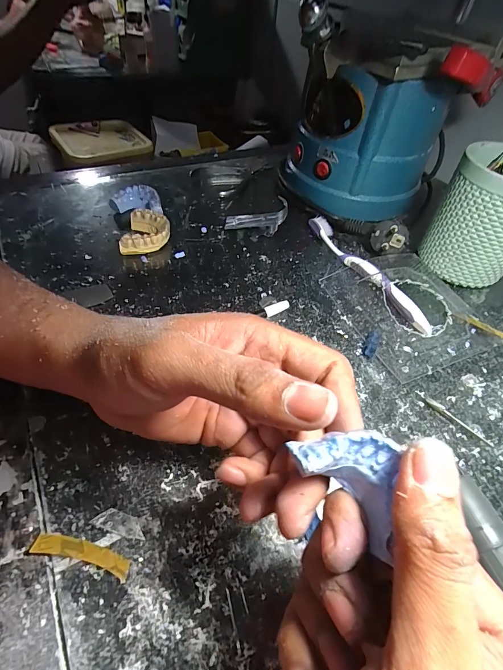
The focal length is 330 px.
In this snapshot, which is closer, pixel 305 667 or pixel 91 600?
pixel 305 667

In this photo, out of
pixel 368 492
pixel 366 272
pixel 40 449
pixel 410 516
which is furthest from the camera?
pixel 366 272

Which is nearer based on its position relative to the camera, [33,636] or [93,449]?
[33,636]

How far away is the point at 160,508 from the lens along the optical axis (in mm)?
189

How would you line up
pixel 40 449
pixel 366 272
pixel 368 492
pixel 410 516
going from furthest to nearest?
pixel 366 272, pixel 40 449, pixel 368 492, pixel 410 516

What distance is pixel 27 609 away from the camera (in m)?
0.16

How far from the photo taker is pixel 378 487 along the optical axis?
0.12 metres

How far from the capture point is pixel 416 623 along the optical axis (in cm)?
8.5

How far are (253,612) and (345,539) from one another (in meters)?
0.09

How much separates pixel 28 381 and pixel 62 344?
5.6 cm

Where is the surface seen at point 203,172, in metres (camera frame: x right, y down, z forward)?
(-0.064, -0.218, 0.443)

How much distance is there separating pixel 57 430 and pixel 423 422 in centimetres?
25.2

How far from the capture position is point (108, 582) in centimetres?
16.6

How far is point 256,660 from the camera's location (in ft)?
0.50

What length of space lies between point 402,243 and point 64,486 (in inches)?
14.20

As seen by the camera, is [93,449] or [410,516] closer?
[410,516]

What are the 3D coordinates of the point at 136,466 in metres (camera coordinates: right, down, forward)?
(-0.070, 0.080, 0.203)

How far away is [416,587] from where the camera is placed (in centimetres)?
9.0

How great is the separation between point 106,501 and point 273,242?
0.29 metres

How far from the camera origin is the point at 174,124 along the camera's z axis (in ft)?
2.47

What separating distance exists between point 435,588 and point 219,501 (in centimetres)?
12.9

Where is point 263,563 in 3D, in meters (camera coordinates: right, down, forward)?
(0.006, 0.123, 0.178)

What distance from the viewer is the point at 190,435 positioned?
0.18 meters
